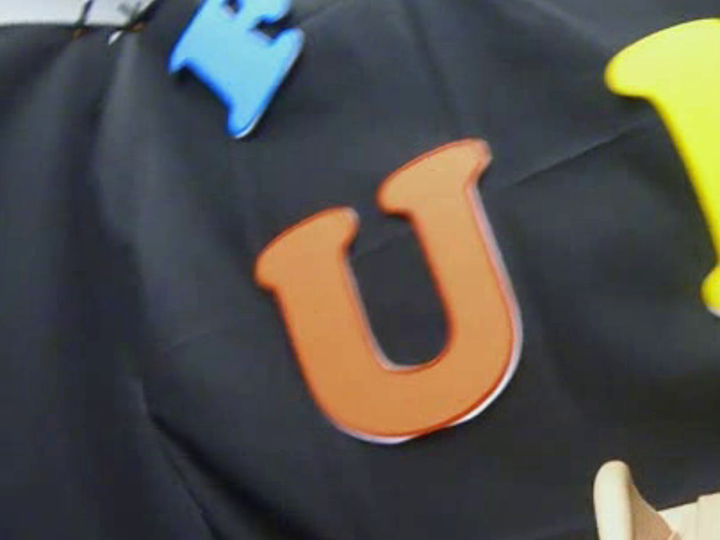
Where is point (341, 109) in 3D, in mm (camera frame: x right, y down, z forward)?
(-36, -204, 633)

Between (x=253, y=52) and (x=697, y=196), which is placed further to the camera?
(x=253, y=52)

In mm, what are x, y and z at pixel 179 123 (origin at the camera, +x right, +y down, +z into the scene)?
(-298, -249, 811)

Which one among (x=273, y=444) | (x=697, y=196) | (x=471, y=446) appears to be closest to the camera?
(x=697, y=196)

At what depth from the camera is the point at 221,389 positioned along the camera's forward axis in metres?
0.696

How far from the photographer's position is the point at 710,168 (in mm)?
400

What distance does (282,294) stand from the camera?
67.0 cm

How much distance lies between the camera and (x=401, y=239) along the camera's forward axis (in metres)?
0.576

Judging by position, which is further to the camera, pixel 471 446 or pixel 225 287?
pixel 225 287

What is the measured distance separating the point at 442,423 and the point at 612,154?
335 millimetres

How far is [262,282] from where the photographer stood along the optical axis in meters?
0.690

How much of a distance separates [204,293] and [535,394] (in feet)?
1.485

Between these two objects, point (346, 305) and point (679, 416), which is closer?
point (679, 416)

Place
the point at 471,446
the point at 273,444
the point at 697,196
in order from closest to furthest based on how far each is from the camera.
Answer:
the point at 697,196
the point at 471,446
the point at 273,444

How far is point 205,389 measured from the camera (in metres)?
0.703

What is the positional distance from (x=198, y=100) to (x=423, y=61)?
0.381 meters

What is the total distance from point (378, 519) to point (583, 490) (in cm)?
25.7

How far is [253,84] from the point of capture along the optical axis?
2.372 ft

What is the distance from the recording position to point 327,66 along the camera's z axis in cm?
65.3

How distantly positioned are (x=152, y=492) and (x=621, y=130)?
28.48 inches

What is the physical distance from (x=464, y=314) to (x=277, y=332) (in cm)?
24.6

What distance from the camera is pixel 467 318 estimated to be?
1.741 feet

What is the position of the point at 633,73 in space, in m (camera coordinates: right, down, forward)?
(0.221, -0.210, 0.441)
